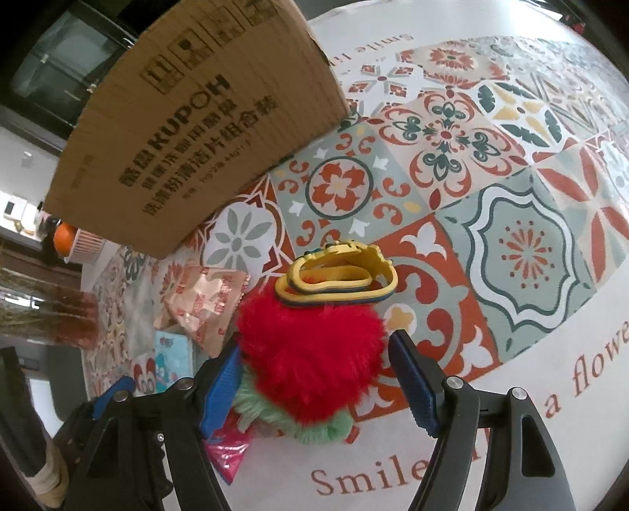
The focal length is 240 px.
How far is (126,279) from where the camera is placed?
270mm

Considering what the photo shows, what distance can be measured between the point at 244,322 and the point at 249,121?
0.431 ft

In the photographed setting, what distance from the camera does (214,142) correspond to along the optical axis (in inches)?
5.55

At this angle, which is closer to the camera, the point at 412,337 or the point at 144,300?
the point at 412,337

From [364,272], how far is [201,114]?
141 millimetres

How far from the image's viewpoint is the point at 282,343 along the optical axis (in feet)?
0.323

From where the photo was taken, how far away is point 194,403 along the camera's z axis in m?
0.067

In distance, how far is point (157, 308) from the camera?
221mm

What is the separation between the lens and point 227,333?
0.533ft

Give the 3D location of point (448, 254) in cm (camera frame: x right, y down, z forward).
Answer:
(7.6, -0.9, 12.6)

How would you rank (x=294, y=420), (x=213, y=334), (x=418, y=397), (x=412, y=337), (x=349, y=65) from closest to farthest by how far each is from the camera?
(x=418, y=397), (x=294, y=420), (x=412, y=337), (x=213, y=334), (x=349, y=65)

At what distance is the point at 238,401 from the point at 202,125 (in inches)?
6.46

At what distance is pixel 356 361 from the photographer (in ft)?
0.324

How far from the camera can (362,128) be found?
0.168 m

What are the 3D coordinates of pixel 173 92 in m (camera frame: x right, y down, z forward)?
(-0.085, -0.105, 0.094)

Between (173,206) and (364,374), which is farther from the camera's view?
(173,206)

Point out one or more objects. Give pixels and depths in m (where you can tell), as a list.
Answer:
- printed cardboard box [195,125]: 0.122 m
- tablecloth [511,157]: 0.117 m
- fluffy red toy [310,353]: 0.096 m
- yellow hat [338,278]

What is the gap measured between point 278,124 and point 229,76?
5.5cm
